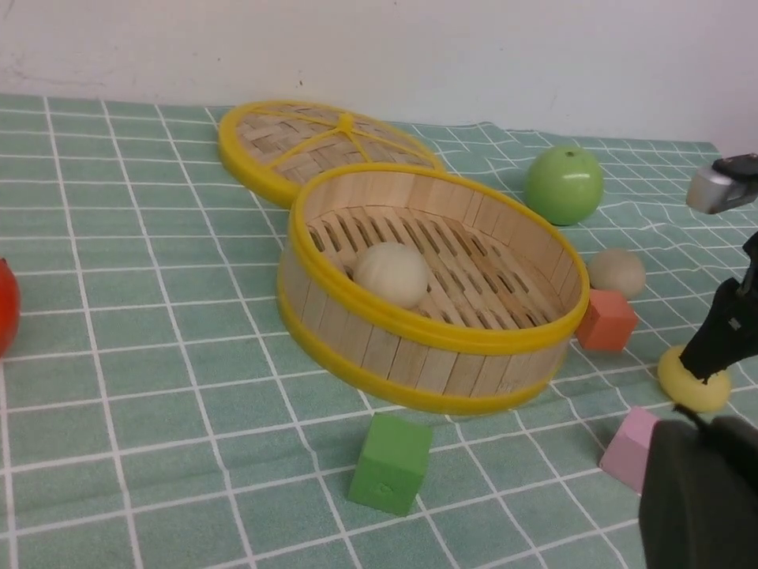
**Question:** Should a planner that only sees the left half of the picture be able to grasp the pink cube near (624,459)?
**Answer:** no

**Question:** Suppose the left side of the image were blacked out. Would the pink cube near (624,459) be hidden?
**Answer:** no

